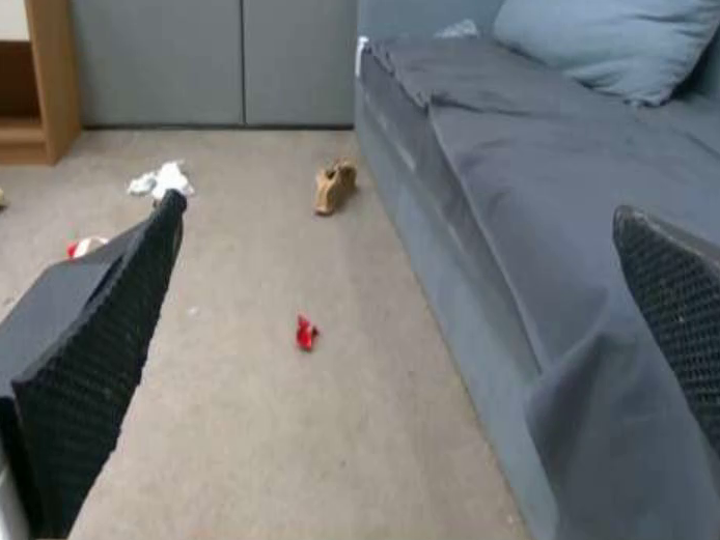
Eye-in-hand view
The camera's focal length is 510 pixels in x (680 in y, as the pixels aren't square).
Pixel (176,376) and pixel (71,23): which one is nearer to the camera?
The nearer one is pixel (176,376).
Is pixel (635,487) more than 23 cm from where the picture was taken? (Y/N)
Y
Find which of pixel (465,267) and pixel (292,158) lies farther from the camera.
Probably pixel (292,158).
